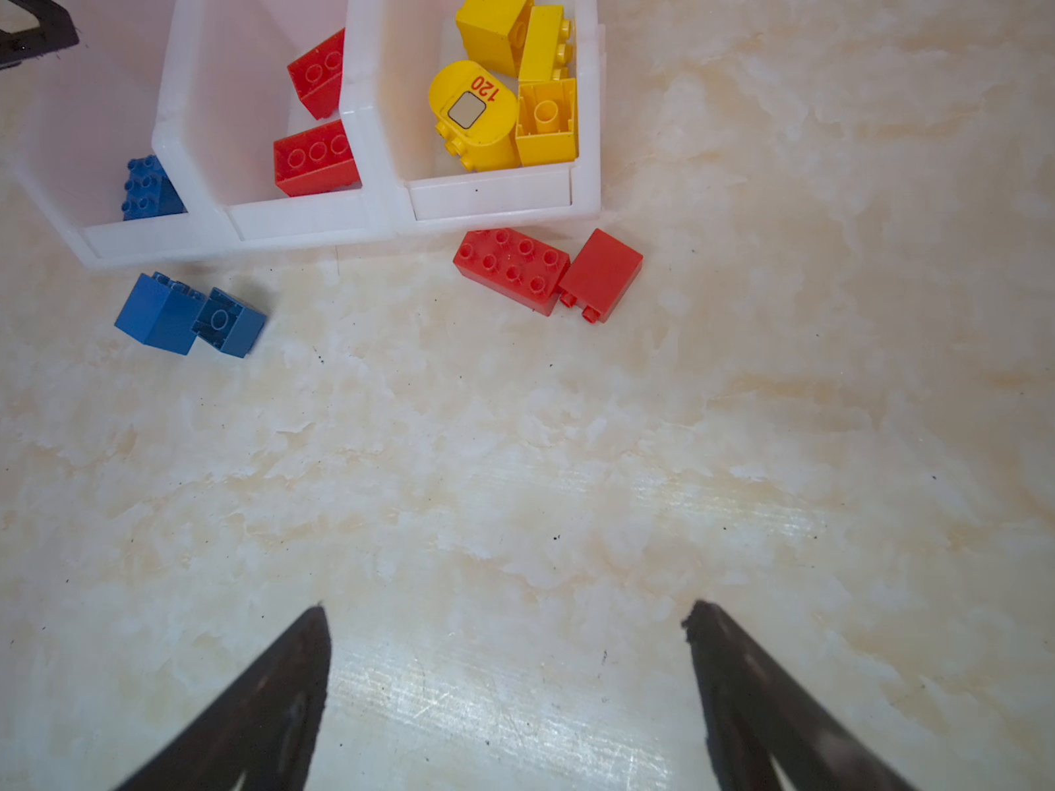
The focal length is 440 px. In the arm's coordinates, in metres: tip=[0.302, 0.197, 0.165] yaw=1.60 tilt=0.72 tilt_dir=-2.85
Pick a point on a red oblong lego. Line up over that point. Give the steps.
Red oblong lego: pixel (316, 70)
Where the gripper would land: (568, 551)
Gap right in the image ~ -0.164 m
Gap up in the image ~ 0.297 m
Image right, in the arm's axes = (cos(yaw), sin(yaw)) = (cos(1.60), sin(1.60)) = (-0.029, 1.000)
Image up, in the arm's axes = (-sin(yaw), cos(yaw)) = (-1.000, -0.029)
Move = gap right * image right + gap up * image up = -0.164 * (-0.029, 1.000) + 0.297 * (-1.000, -0.029) = (-0.292, -0.173) m
Target = tip + move = (0.302, 0.197) + (-0.292, -0.173) = (0.010, 0.024) m
Length of the move = sqrt((-0.292)**2 + (-0.173)**2) = 0.339 m
Lined up before moving (within 0.02 m)? 0.339 >= 0.02, so no
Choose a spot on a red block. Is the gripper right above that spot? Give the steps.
Red block: pixel (513, 265)
Where the gripper would land: (568, 551)
Gap right in the image ~ -0.025 m
Gap up in the image ~ 0.148 m
Image right, in the arm's axes = (cos(yaw), sin(yaw)) = (cos(1.60), sin(1.60)) = (-0.029, 1.000)
Image up, in the arm's axes = (-sin(yaw), cos(yaw)) = (-1.000, -0.029)
Move = gap right * image right + gap up * image up = -0.025 * (-0.029, 1.000) + 0.148 * (-1.000, -0.029) = (-0.147, -0.029) m
Target = tip + move = (0.302, 0.197) + (-0.147, -0.029) = (0.155, 0.168) m
Length of the move = sqrt((-0.147)**2 + (-0.029)**2) = 0.150 m
Lined up (within 0.02 m)? 0.150 >= 0.02, so no
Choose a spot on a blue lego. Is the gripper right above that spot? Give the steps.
Blue lego: pixel (162, 306)
Where the gripper would land: (568, 551)
Gap right in the image ~ -0.262 m
Gap up in the image ~ 0.141 m
Image right, in the arm's axes = (cos(yaw), sin(yaw)) = (cos(1.60), sin(1.60)) = (-0.029, 1.000)
Image up, in the arm's axes = (-sin(yaw), cos(yaw)) = (-1.000, -0.029)
Move = gap right * image right + gap up * image up = -0.262 * (-0.029, 1.000) + 0.141 * (-1.000, -0.029) = (-0.133, -0.266) m
Target = tip + move = (0.302, 0.197) + (-0.133, -0.266) = (0.169, -0.069) m
Length of the move = sqrt((-0.133)**2 + (-0.266)**2) = 0.297 m
Lined up (within 0.02 m)? 0.297 >= 0.02, so no
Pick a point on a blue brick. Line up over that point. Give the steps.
Blue brick: pixel (153, 199)
Where the gripper would land: (568, 551)
Gap right in the image ~ -0.292 m
Gap up in the image ~ 0.222 m
Image right, in the arm's axes = (cos(yaw), sin(yaw)) = (cos(1.60), sin(1.60)) = (-0.029, 1.000)
Image up, in the arm's axes = (-sin(yaw), cos(yaw)) = (-1.000, -0.029)
Move = gap right * image right + gap up * image up = -0.292 * (-0.029, 1.000) + 0.222 * (-1.000, -0.029) = (-0.214, -0.298) m
Target = tip + move = (0.302, 0.197) + (-0.214, -0.298) = (0.088, -0.101) m
Length of the move = sqrt((-0.214)**2 + (-0.298)**2) = 0.367 m
Lined up before moving (within 0.02 m)? 0.367 >= 0.02, so no
